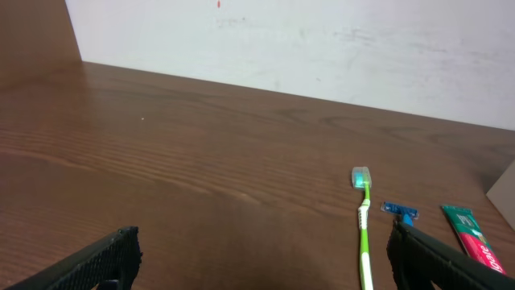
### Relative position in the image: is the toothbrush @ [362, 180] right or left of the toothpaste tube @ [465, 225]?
Left

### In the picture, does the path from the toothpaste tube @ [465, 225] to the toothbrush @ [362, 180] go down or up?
Up

